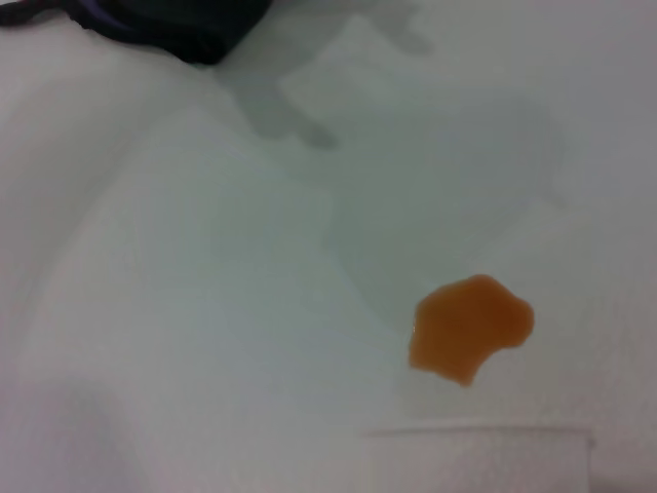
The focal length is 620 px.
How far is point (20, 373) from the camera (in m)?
0.257
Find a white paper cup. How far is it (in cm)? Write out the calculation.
Pixel: (443, 457)
Edge pixels: (369, 457), (588, 457)
Size in the image = 588 - 369 = 219 px
True size ≈ 8.0 cm
Distance = focal length · true size / size in the image = 620 · 8.0 / 219 = 22.6 cm
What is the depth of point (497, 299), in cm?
25.6
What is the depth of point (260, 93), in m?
0.313
